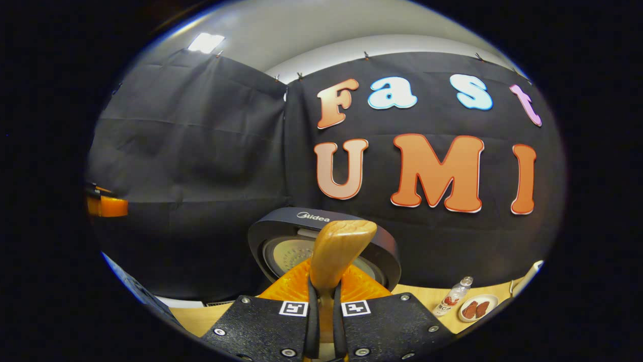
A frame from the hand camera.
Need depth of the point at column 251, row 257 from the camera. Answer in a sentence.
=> The point at column 251, row 257 lies at roughly 849 millimetres from the camera.
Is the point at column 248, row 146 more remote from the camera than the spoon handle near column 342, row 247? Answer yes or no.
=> yes
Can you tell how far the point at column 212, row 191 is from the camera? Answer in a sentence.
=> The camera sees the point at column 212, row 191 at a depth of 677 millimetres.
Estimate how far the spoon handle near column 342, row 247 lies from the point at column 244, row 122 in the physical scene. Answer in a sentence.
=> The distance of the point at column 244, row 122 from the spoon handle near column 342, row 247 is about 970 millimetres.
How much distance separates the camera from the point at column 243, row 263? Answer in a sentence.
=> The range from the camera to the point at column 243, row 263 is 789 millimetres.
